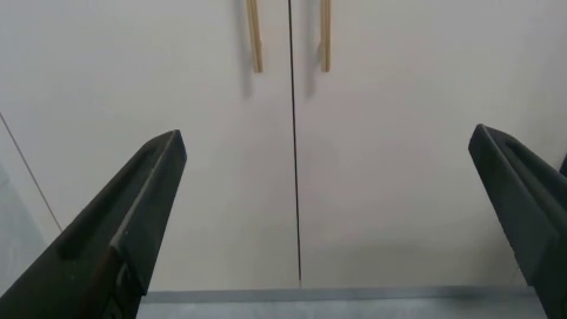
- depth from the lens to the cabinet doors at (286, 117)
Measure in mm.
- about 498 mm
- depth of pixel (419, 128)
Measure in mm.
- about 502 mm
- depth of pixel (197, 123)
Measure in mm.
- about 508 mm
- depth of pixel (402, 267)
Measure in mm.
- about 663 mm
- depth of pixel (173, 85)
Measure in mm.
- about 479 mm
